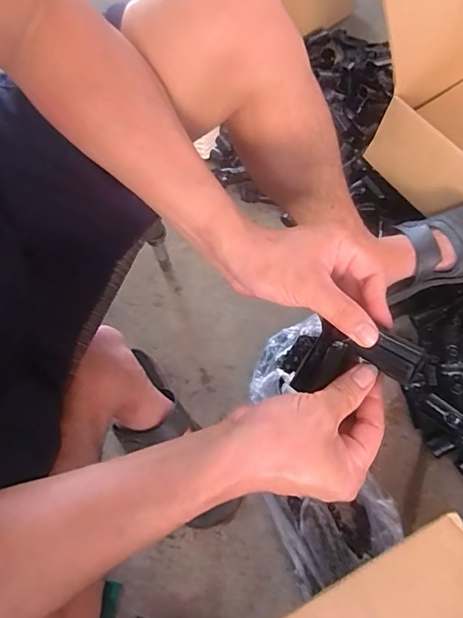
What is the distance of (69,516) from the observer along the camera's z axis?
0.978 ft

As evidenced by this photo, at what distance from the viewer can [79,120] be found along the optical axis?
0.350 metres

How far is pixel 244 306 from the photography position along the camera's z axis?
0.751 meters

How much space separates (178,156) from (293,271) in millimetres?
130

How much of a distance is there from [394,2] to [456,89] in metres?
0.315

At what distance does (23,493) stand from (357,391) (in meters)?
0.243

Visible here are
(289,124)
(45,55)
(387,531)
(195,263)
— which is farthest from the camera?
(195,263)

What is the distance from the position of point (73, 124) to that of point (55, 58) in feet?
0.163

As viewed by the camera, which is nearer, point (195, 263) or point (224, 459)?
point (224, 459)

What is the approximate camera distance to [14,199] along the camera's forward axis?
45.1cm

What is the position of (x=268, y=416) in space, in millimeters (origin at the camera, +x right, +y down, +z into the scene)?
(26, 72, 312)

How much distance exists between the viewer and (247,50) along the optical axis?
36.2 cm

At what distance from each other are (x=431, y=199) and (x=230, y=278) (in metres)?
0.459

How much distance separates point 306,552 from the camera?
0.604 m

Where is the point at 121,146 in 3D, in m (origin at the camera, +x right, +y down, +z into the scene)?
(-0.087, -0.129, 0.351)

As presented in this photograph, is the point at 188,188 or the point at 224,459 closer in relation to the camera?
the point at 224,459

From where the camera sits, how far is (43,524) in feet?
0.969

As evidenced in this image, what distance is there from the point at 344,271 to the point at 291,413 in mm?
128

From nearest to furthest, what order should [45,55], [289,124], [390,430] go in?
[45,55]
[289,124]
[390,430]

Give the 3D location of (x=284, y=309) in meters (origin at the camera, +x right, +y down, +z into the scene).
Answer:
(0.088, -0.001, 0.728)

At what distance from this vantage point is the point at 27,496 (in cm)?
31.7

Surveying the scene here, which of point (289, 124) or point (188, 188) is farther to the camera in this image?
point (289, 124)

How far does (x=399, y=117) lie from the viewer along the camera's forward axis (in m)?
0.629
